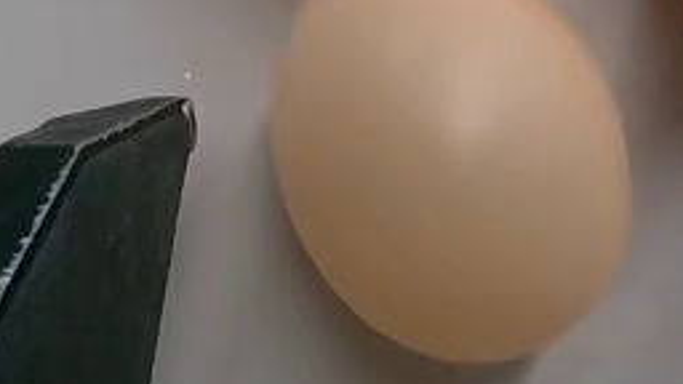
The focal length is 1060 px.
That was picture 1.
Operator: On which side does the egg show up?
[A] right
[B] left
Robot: [A]
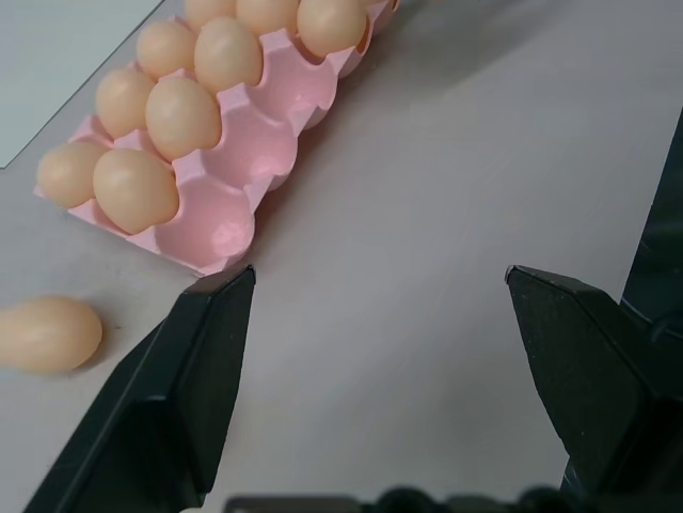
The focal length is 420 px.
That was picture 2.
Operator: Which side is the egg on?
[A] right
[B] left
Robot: [B]
